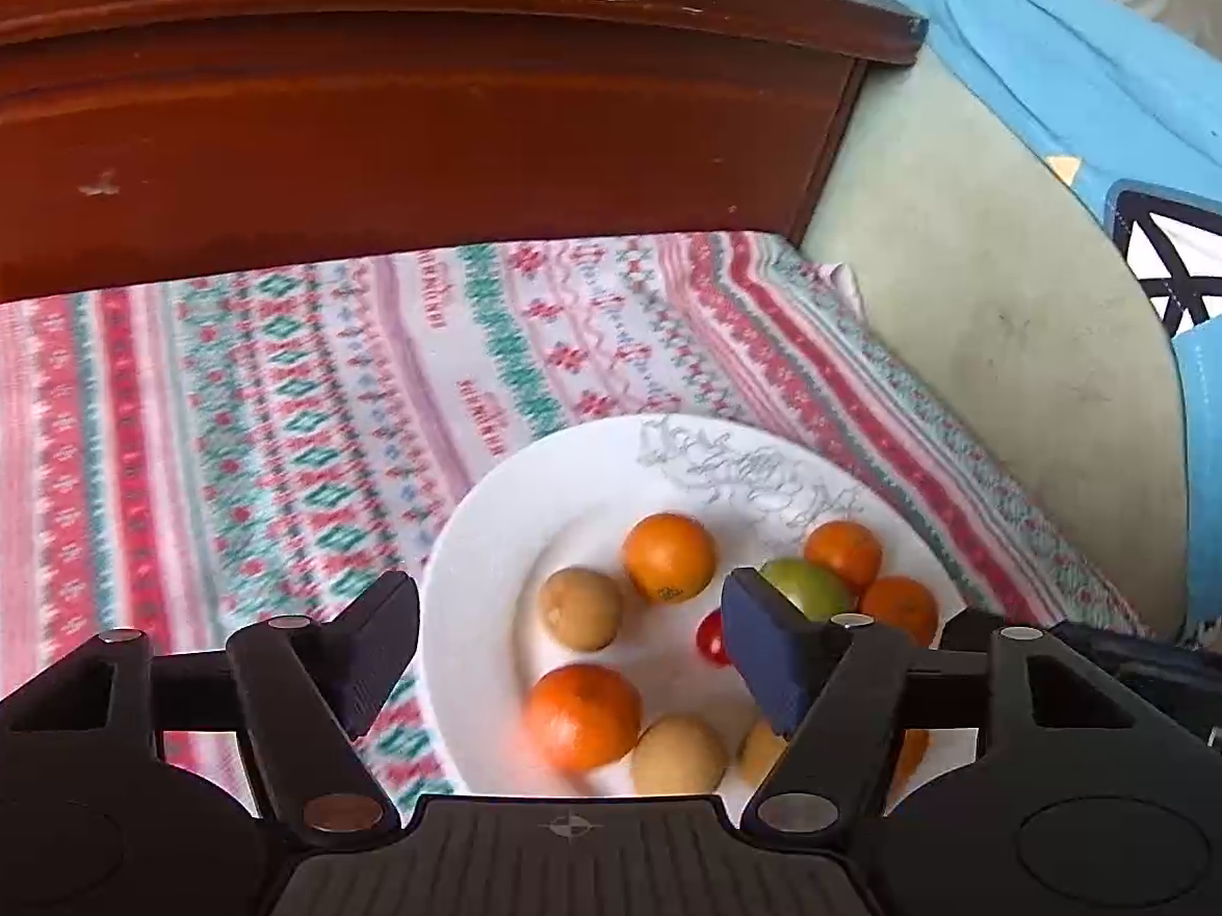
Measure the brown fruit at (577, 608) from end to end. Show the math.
True span ≈ 2.7 cm
Endpoints: (538, 595), (621, 623)
Span in the image = sqrt((621 - 538)^2 + (623 - 595)^2) = 88 px
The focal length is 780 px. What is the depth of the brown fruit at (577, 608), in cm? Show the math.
Distance = focal length * true span / span in the image = 780 * 2.7 / 88 = 23.9 cm
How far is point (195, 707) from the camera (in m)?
0.085
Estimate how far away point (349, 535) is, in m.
0.251
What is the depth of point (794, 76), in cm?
36.7
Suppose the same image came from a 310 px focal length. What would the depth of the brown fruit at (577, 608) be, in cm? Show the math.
Distance = focal length * true span / span in the image = 310 * 2.7 / 88 = 9.5 cm
